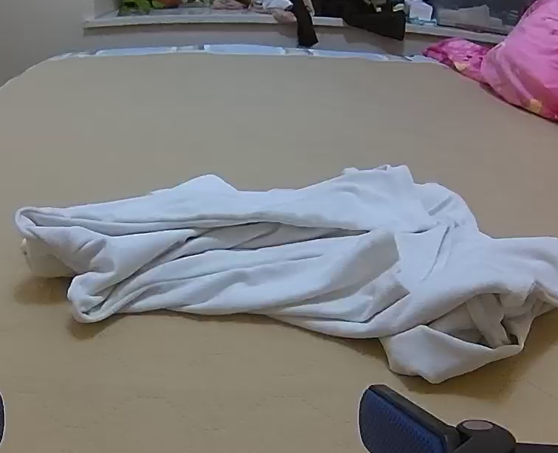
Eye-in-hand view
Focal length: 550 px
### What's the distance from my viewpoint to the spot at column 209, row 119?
89.5 cm.

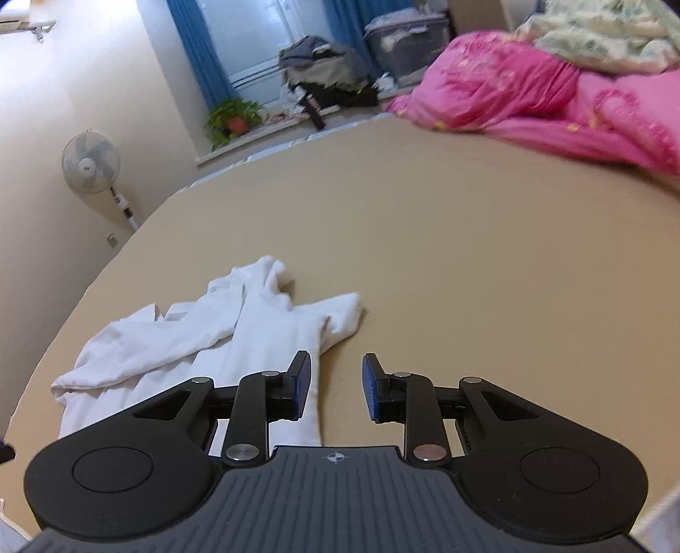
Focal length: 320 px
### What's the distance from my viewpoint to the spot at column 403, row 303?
35.1 cm.

